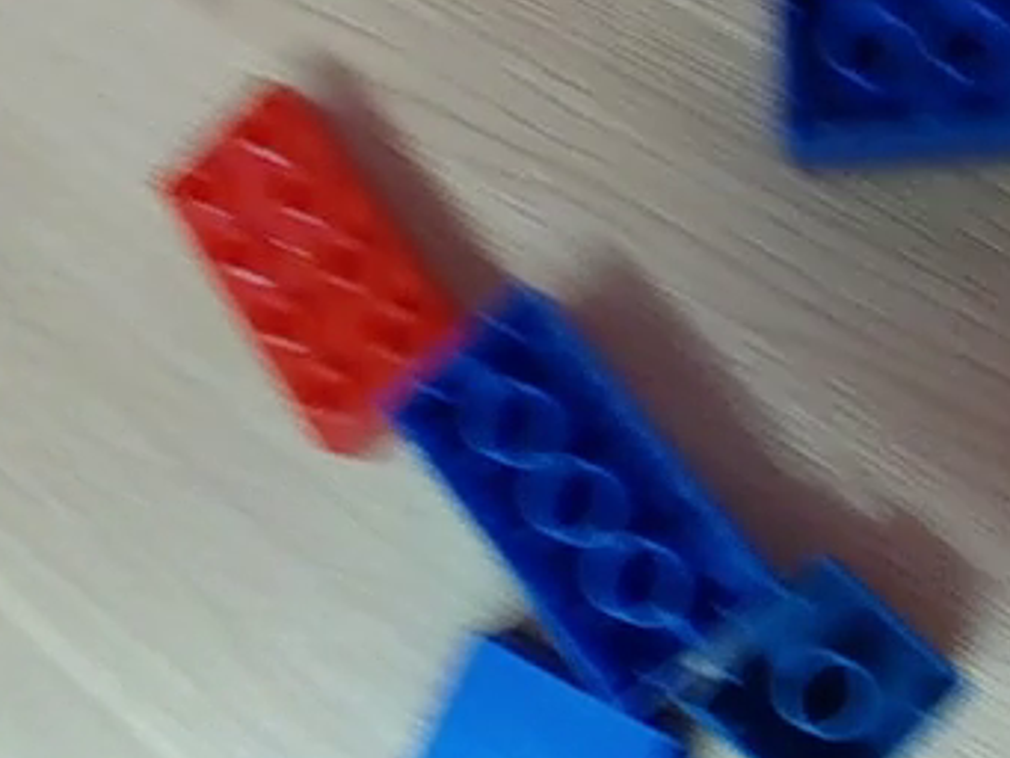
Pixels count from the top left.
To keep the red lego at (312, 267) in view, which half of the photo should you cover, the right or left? right
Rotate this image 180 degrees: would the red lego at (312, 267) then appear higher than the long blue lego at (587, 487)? no
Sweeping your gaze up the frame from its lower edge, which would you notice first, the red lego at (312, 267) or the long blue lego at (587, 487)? the long blue lego
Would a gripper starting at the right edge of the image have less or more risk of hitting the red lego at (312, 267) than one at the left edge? less
